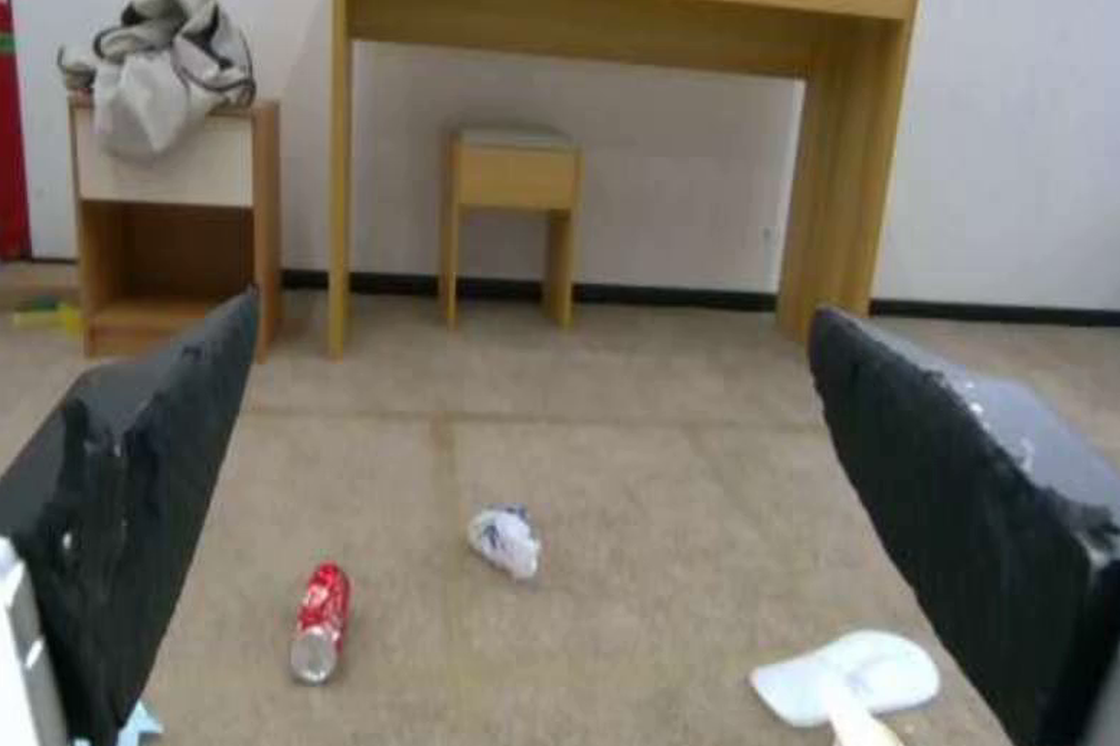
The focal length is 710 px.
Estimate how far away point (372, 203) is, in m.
2.121
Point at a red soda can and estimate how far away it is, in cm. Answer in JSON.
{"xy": [320, 630], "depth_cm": 87.6}
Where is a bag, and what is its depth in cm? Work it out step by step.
Pixel: (176, 61)
Edges: (96, 107), (233, 26)
Size in the image = sqrt((233 - 96)^2 + (107 - 26)^2) = 159 px
Real size: about 31.7 cm
Distance from the camera = focal length * real size / size in the image = 710 * 31.7 / 159 = 141.6 cm
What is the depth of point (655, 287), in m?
2.266
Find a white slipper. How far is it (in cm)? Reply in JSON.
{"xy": [887, 670], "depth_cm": 93.9}
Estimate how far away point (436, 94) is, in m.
2.081
